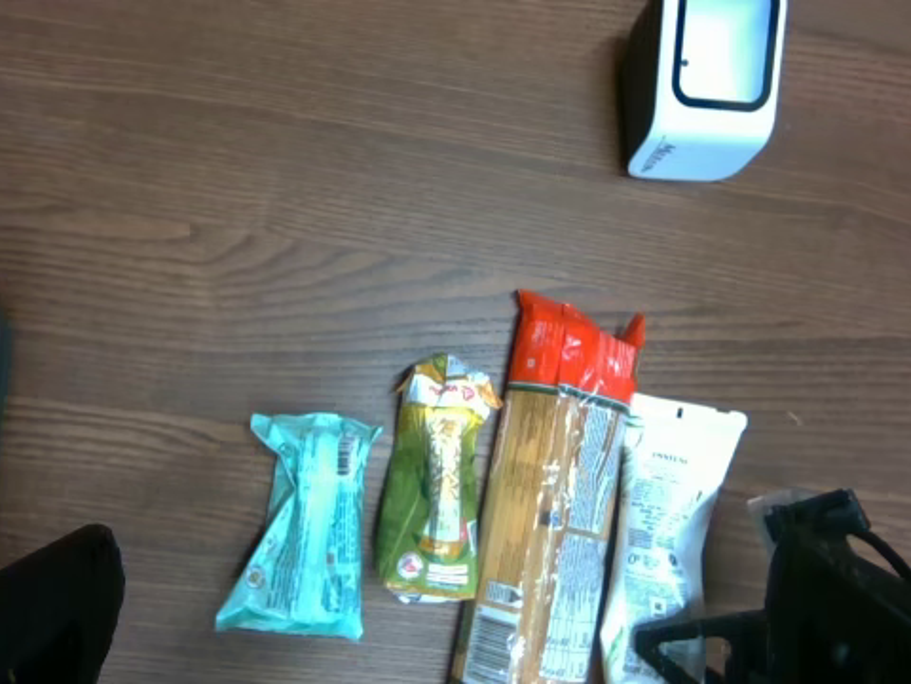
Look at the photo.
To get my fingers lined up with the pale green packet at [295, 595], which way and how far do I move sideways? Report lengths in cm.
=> The horizontal offset in the image from the tool tip to the pale green packet is 7.7 centimeters left.
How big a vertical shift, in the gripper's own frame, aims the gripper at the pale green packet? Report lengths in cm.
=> The TCP, moving up or down in the tool frame to center on the pale green packet, needs to go 20.2 centimeters down.
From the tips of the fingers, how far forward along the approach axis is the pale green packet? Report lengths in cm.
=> The axial distance from the jaws to the pale green packet is 17.3 centimeters.
